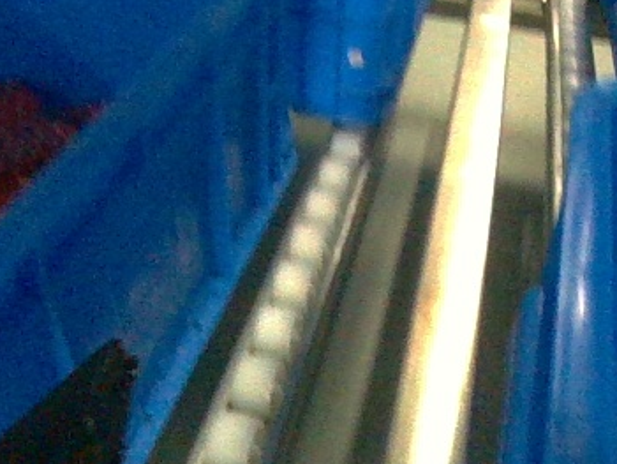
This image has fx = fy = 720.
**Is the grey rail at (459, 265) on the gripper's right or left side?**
Right, that's it.

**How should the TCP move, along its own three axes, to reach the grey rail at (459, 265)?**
Go 6.8 centimetres right, 17.8 centimetres down and 27.8 centimetres forward.

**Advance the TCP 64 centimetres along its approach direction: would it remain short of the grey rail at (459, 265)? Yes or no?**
no

